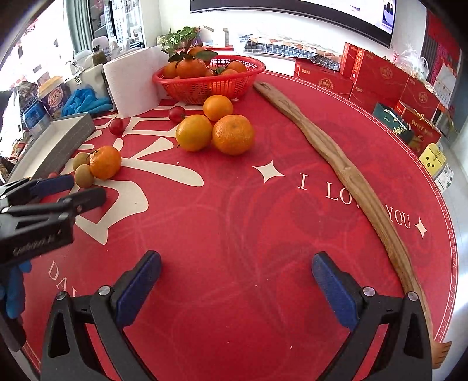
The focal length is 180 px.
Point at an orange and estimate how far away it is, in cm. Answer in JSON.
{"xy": [233, 132], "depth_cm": 14.4}
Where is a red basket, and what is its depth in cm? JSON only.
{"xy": [189, 90], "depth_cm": 19.6}
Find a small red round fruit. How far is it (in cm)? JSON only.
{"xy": [176, 112], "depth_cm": 19.2}
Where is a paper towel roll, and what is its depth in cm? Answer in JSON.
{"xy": [129, 73], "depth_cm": 17.0}
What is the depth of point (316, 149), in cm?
17.2
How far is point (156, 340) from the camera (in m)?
0.082
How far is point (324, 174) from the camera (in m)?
0.158
